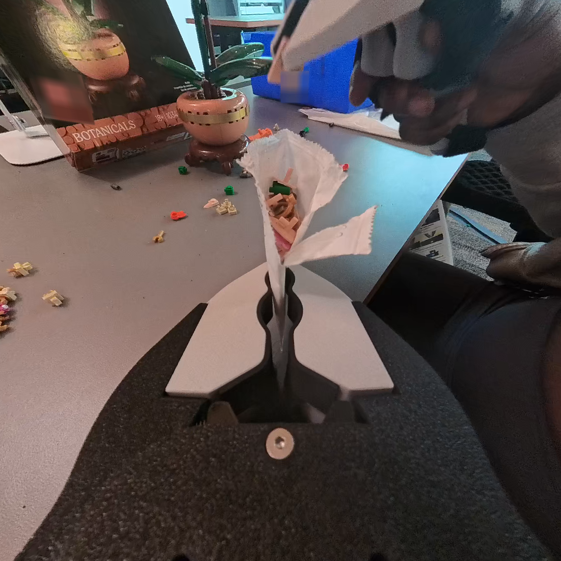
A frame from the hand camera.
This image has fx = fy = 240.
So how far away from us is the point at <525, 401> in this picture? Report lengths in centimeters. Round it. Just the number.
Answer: 17
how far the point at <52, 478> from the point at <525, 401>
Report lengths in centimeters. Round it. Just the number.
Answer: 29
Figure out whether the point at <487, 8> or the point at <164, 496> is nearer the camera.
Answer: point at <164, 496>
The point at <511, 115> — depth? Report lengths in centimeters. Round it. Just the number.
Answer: 16
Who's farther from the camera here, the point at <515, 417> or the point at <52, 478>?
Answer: point at <515, 417>
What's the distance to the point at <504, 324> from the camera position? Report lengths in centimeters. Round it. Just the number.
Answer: 23
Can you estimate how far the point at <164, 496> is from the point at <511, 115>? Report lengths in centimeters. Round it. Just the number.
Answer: 27
